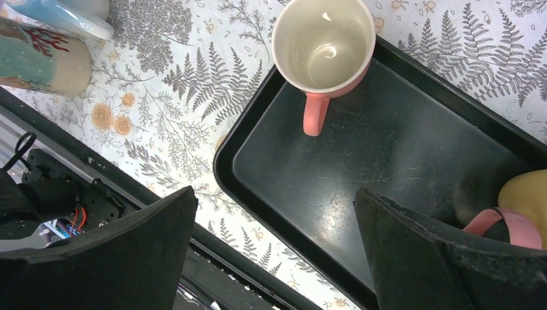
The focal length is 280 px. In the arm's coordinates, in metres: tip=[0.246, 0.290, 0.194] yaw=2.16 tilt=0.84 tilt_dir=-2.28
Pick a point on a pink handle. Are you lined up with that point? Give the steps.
Pink handle: pixel (316, 100)
Spot straight below the gripper: (322, 162)
Gap right in the image ≈ 0.007 m, ignoring height (the point only appears left of the landing spot because of the viewpoint)
Gap up in the image ≈ 0.060 m
Image right, in the arm's axes = (cos(yaw), sin(yaw)) = (cos(2.16), sin(2.16)) = (-0.556, 0.831)
Image up, in the arm's axes = (-sin(yaw), cos(yaw)) = (-0.831, -0.556)
Move = gap right × image right + gap up × image up = 0.007 × (-0.556, 0.831) + 0.060 × (-0.831, -0.556) = (-0.054, -0.028) m
Target = tip + move = (0.246, 0.290) + (-0.054, -0.028) = (0.192, 0.262) m
Length of the move = √((-0.054)² + (-0.028)²) = 0.061 m
Lined up (within 0.02 m)? 0.061 ≥ 0.02, so no
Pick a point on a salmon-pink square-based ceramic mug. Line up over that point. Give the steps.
Salmon-pink square-based ceramic mug: pixel (324, 35)
Spot straight below the gripper: (322, 162)
Gap right in the image ≈ 0.005 m
Gap up in the image ≈ 0.135 m
Image right, in the arm's axes = (cos(yaw), sin(yaw)) = (cos(2.16), sin(2.16)) = (-0.556, 0.831)
Image up, in the arm's axes = (-sin(yaw), cos(yaw)) = (-0.831, -0.556)
Move = gap right × image right + gap up × image up = 0.005 × (-0.556, 0.831) + 0.135 × (-0.831, -0.556) = (-0.115, -0.071) m
Target = tip + move = (0.246, 0.290) + (-0.115, -0.071) = (0.131, 0.219) m
Length of the move = √((-0.115)² + (-0.071)²) = 0.135 m
Lined up to begin with (within 0.02 m)? 0.135 ≥ 0.02, so no
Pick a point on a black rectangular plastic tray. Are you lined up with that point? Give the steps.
Black rectangular plastic tray: pixel (413, 142)
Spot straight below the gripper: (322, 162)
Gap right in the image ≈ 0.098 m
Gap up in the image ≈ 0.024 m
Image right, in the arm's axes = (cos(yaw), sin(yaw)) = (cos(2.16), sin(2.16)) = (-0.556, 0.831)
Image up, in the arm's axes = (-sin(yaw), cos(yaw)) = (-0.831, -0.556)
Move = gap right × image right + gap up × image up = 0.098 × (-0.556, 0.831) + 0.024 × (-0.831, -0.556) = (-0.074, 0.068) m
Target = tip + move = (0.246, 0.290) + (-0.074, 0.068) = (0.172, 0.358) m
Length of the move = √((-0.074)² + 0.068²) = 0.100 m
Lined up (within 0.02 m)? 0.100 ≥ 0.02, so no
